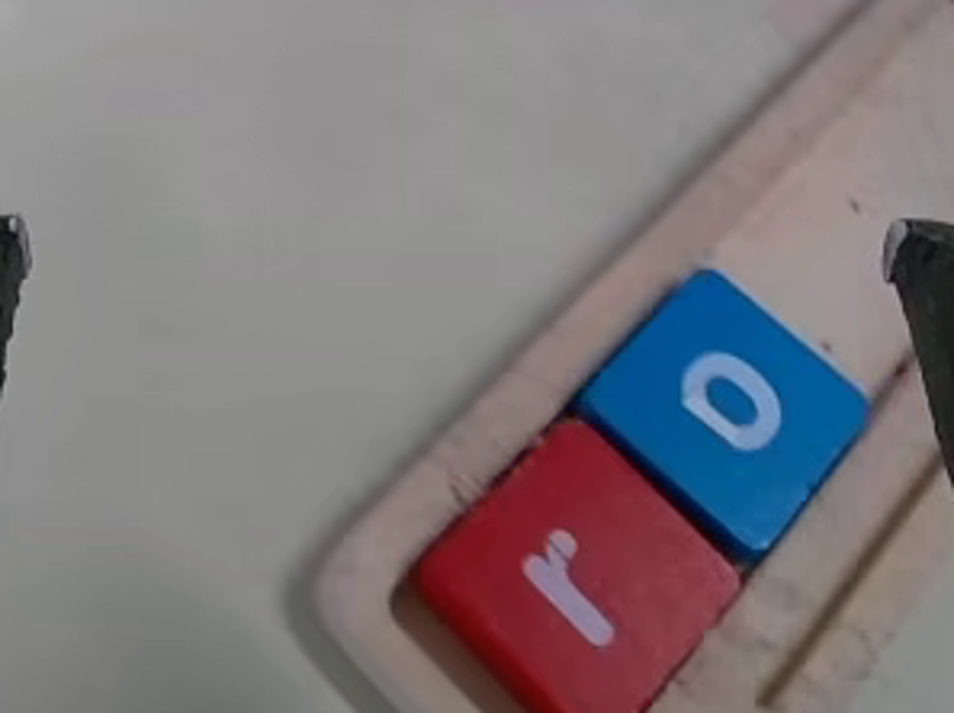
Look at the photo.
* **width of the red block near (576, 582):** 3.1 centimetres
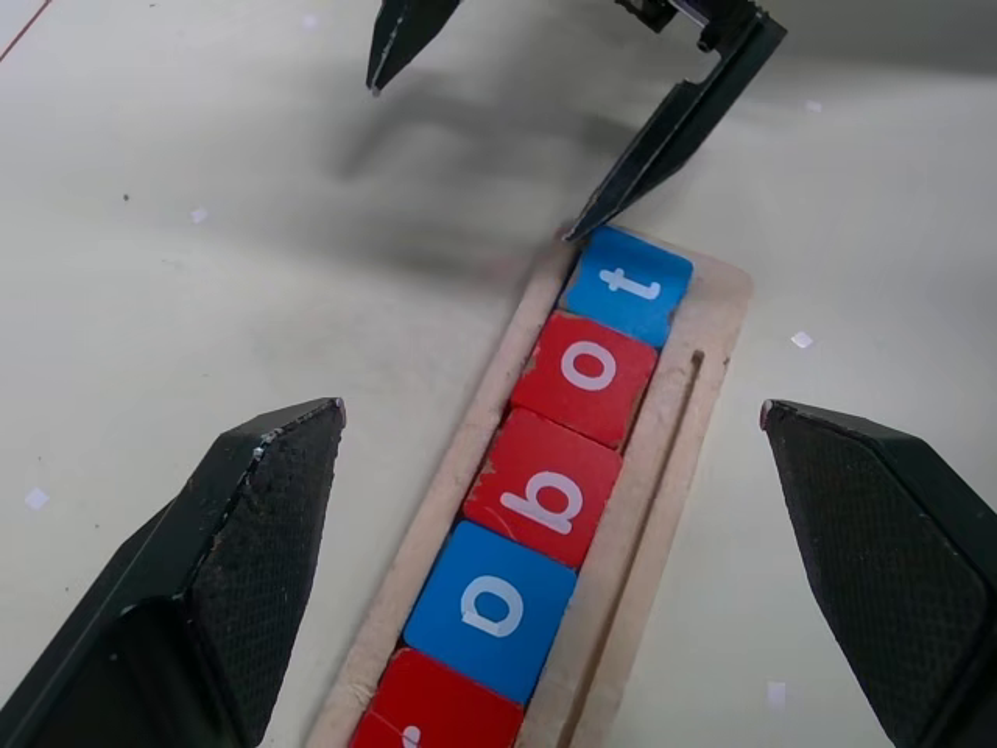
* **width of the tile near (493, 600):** 3.2 centimetres
